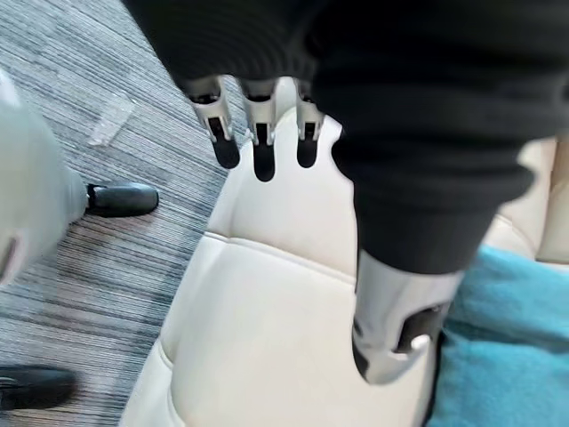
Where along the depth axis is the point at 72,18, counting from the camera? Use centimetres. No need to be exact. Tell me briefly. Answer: In camera coordinates, the point at 72,18 has a depth of 51 centimetres.
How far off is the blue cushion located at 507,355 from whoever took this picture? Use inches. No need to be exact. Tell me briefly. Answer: Along the camera's viewing axis, the blue cushion located at 507,355 is 12 inches out.
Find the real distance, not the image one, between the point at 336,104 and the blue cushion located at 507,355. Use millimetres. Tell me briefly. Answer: The distance from the point at 336,104 to the blue cushion located at 507,355 is 378 millimetres.
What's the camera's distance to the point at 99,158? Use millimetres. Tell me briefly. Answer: The point at 99,158 is at a depth of 517 millimetres.
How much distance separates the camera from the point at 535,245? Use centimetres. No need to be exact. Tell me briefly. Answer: The depth of the point at 535,245 is 54 centimetres.
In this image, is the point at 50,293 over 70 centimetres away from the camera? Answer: no
